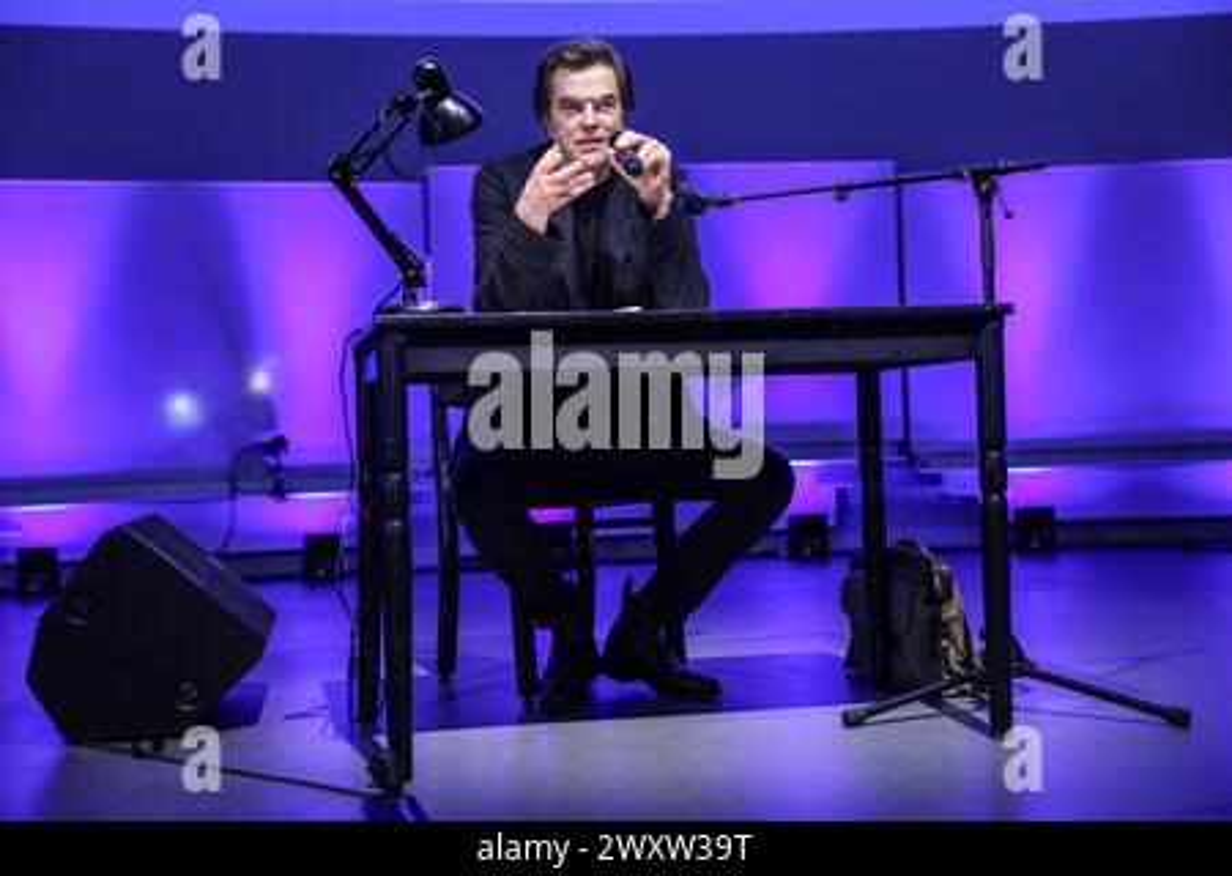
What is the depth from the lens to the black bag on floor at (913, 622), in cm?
254.3
